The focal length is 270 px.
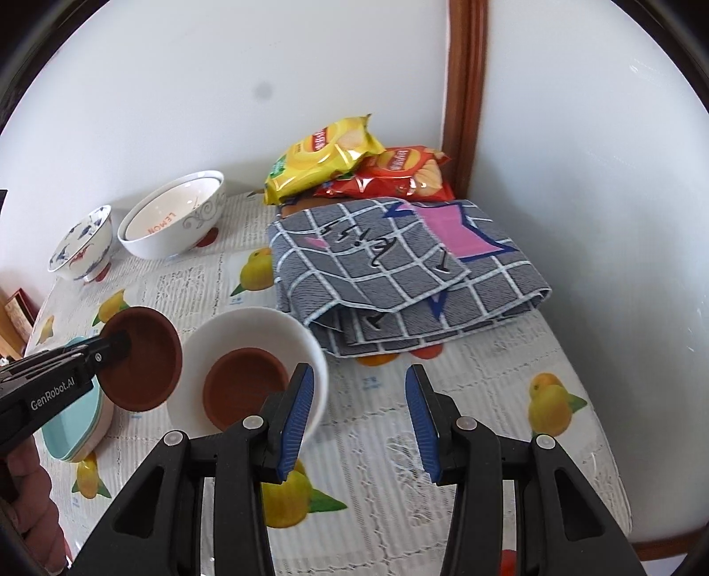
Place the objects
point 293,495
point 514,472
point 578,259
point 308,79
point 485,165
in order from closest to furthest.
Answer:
point 514,472
point 293,495
point 578,259
point 308,79
point 485,165

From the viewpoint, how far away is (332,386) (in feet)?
0.727

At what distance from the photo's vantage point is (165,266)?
315 mm

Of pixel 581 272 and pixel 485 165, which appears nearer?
pixel 581 272

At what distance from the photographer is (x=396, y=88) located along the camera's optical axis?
0.391m

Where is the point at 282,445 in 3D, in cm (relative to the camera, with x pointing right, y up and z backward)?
(-2.3, -4.3, -7.2)

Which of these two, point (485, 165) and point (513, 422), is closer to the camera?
point (513, 422)

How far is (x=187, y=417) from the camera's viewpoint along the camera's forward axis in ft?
0.501

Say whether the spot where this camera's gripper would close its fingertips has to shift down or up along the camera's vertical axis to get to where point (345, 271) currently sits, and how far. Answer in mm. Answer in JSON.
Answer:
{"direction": "up", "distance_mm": 65}

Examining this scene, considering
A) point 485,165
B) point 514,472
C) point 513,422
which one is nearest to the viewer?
point 514,472

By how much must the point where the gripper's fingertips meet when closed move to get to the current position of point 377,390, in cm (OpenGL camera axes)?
(1.3, -3.7, -8.9)

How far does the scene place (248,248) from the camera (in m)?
0.336

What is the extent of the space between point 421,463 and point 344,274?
0.175 metres

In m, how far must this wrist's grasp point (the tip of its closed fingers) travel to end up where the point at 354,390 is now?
0.097

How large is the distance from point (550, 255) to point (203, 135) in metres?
0.623

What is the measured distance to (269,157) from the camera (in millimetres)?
432

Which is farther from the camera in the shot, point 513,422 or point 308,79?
point 308,79

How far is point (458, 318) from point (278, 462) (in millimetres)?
209

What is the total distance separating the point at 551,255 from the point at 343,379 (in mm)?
369

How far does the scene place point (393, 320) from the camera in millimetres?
239

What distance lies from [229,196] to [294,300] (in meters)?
0.382

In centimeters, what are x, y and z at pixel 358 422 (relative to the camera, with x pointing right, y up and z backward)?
(-0.1, -9.5, -20.2)

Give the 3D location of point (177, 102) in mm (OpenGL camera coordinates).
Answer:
(-315, 343, -292)

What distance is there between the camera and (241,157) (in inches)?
16.37

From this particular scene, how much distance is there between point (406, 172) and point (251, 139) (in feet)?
0.948

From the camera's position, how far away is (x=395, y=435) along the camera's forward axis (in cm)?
19.4

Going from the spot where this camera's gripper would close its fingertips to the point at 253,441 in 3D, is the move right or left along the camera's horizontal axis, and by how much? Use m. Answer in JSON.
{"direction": "left", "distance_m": 0.033}
